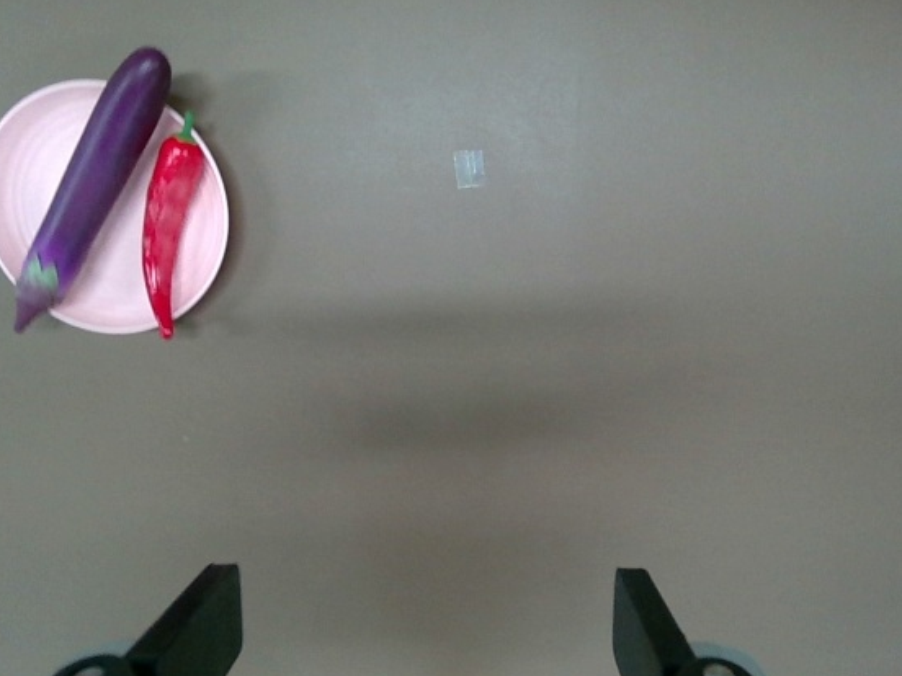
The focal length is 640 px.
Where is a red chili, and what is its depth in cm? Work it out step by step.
Pixel: (180, 160)
Edge pixels: (152, 304), (188, 113)
Span in pixels = sqrt((188 - 152)**2 + (304 - 113)**2) = 194 px
True span ~ 15.4 cm
Distance from the camera = focal length * true span / span in pixels = 640 * 15.4 / 194 = 50.8 cm
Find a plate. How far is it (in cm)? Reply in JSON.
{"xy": [28, 152], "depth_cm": 51.0}
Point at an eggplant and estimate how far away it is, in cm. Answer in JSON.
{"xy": [126, 113], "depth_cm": 46.4}
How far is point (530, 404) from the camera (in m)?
0.568
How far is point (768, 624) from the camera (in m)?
0.619
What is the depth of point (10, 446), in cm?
57.4
